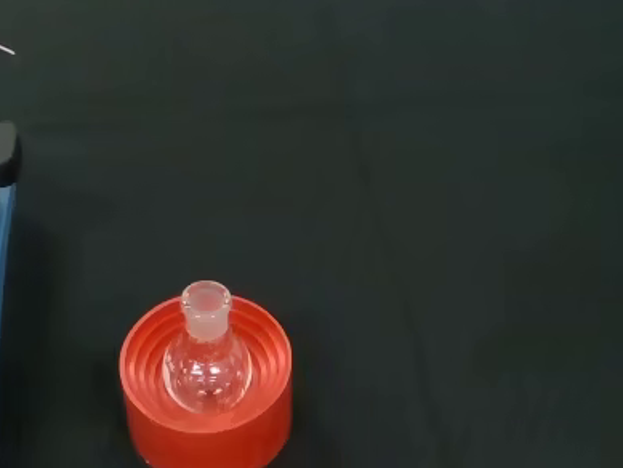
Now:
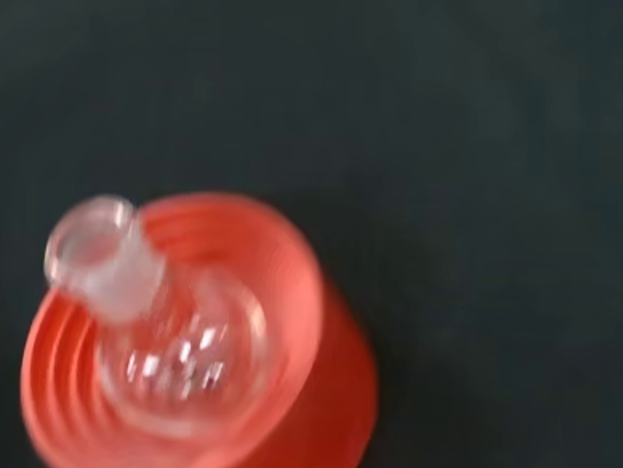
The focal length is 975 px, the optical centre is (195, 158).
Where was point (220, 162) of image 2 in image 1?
[224, 282]
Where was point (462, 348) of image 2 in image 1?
[339, 419]
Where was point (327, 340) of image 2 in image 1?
[286, 388]
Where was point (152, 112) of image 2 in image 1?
[187, 238]
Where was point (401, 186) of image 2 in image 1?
[325, 329]
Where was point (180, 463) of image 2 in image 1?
[201, 423]
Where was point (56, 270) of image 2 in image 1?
[181, 309]
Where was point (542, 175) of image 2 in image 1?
[399, 347]
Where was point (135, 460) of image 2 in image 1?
[177, 416]
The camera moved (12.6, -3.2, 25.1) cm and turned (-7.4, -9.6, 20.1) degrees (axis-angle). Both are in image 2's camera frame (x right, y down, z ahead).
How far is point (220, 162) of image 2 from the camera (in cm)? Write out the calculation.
Same point in image 1: (224, 282)
Lens distortion: small
With the camera's turn undone = (224, 282) rotated by (7.4, 9.6, -20.1) degrees = (406, 112)
Disparity in x = 406 - 220 = 186 px
Pixels from centre = 406 - 195 = 211 px
Depth = (focal length · move right - pixels from centre · move ahead) / disparity = (975 · 12.6 - 211 · 25.1) / 186 = (12285 - 5296.1) / 186 = 6988.9 / 186 = 37.6 cm
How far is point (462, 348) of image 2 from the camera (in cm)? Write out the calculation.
Same point in image 1: (339, 419)
Lens distortion: small
With the camera's turn undone = (339, 419) rotated by (7.4, 9.6, -20.1) degrees = (566, 204)
Disparity in y = 204 - 348 = -144 px
Pixels from centre = 204 - 158 = 46 px
Depth = (focal length · move down - pixels from centre · move ahead) / disparity = (975 · (-3.2) - 46 · 25.1) / (-144) = (-3120 - 1154.6) / (-144) = -4274.6 / (-144) = 29.7 cm
